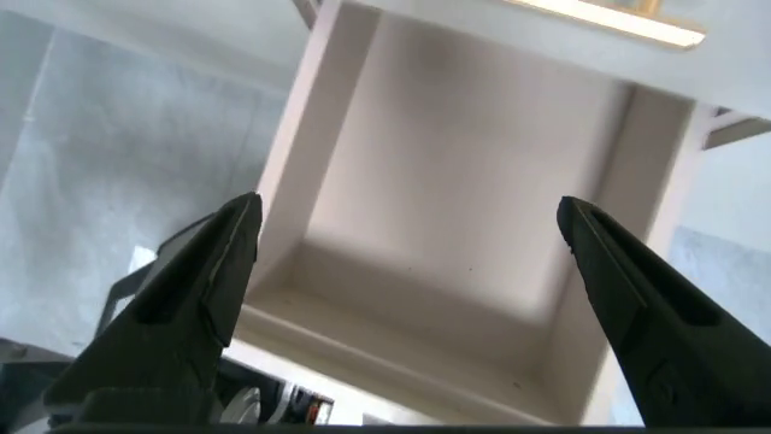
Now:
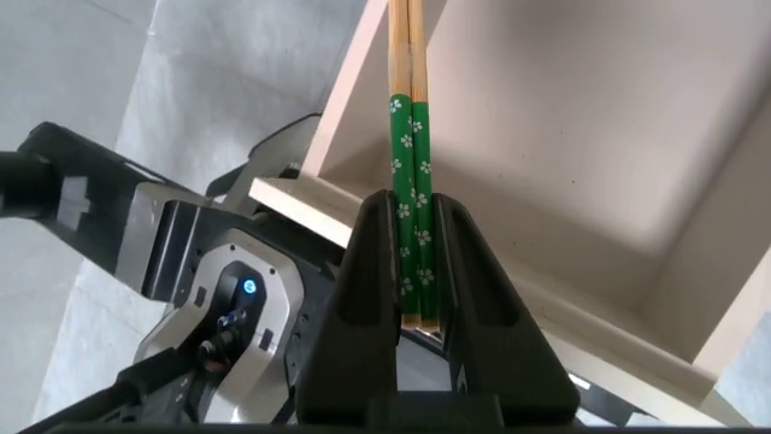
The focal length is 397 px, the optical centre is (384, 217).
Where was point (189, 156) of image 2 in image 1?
[82, 248]
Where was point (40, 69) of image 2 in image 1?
out of view
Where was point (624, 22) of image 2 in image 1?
[493, 135]
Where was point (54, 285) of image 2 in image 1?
out of view
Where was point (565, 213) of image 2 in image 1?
[468, 296]
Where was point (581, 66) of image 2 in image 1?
[464, 171]
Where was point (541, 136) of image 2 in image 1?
[440, 231]
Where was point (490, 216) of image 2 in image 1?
[405, 305]
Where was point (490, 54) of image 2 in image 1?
[389, 162]
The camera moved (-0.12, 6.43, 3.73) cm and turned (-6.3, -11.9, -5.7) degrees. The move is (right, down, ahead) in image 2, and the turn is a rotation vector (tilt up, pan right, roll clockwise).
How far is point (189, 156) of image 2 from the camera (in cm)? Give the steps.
Match in image 1: (82, 248)
Lens distortion: small
Corrected for the turn = (82, 248) rotated by (6.3, 11.9, 5.7) degrees = (196, 180)
Disparity in y = 180 - 156 = 24 px
Pixels from centre = 180 - 217 = -37 px
Depth = (focal length · move down - pixels from centre · move ahead) / disparity = (397 · 6.43 - (-37) · 3.73) / 24 = (2552.71 - (-138.01)) / 24 = 2690.72 / 24 = 112.1 cm
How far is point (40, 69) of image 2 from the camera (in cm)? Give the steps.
Match in image 1: out of view, so can't triangulate
Estimated depth ≈ 89.7 cm
